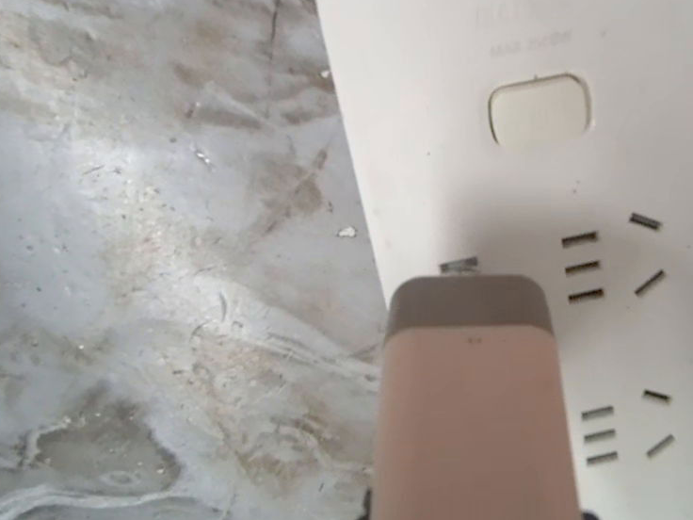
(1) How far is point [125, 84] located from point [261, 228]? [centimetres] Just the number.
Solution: 4.1
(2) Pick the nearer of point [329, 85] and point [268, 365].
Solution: point [329, 85]
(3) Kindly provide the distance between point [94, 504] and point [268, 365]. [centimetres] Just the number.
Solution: 6.3
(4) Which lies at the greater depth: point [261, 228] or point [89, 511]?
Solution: point [89, 511]
